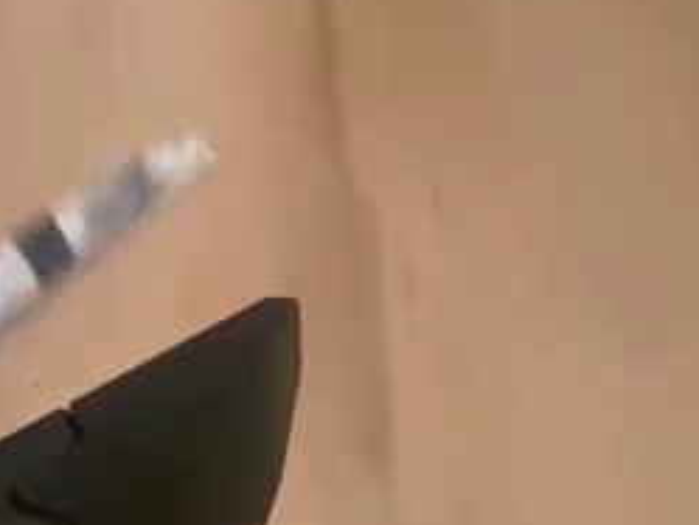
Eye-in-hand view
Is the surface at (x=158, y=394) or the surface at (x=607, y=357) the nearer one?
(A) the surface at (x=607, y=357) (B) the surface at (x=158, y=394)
(B) the surface at (x=158, y=394)
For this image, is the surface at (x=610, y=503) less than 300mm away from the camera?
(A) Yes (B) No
(A) Yes
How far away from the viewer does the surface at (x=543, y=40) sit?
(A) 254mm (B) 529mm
(A) 254mm
